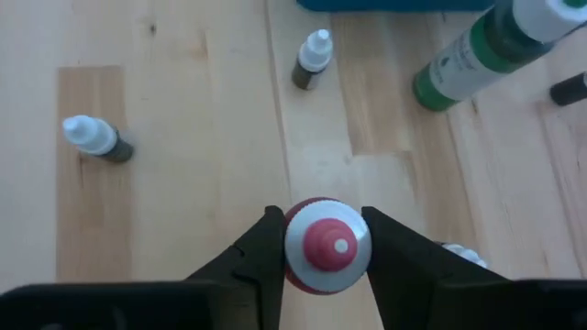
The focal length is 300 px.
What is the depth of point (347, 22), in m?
0.216
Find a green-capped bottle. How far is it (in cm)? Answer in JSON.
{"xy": [518, 30], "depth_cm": 13.6}
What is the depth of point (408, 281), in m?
0.068
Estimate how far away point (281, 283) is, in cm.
8.7
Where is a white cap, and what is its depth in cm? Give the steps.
Position in the image: (88, 132)
Edge pixels: (83, 151), (94, 118)
Span in the image = sqrt((94 - 83)**2 + (151 - 118)**2) = 35 px
Physical span ~ 1.7 cm
Distance = focal length * physical span / span in the image = 300 * 1.7 / 35 = 14.6 cm
